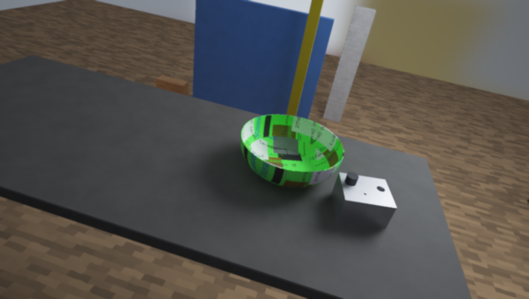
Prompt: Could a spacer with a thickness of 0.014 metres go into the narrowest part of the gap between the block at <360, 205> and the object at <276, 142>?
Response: No.

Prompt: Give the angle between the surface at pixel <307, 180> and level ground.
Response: 79 deg.

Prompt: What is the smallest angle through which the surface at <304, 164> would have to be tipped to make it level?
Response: 0 deg.

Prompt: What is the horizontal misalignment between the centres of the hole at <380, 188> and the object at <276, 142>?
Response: 0.217 metres.

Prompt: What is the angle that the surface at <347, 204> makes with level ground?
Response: 90 deg.

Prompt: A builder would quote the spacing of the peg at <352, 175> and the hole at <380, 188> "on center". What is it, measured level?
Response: 0.065 metres.

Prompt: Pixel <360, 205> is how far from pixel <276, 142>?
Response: 0.297 metres.

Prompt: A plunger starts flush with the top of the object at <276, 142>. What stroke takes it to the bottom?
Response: 0.079 metres.

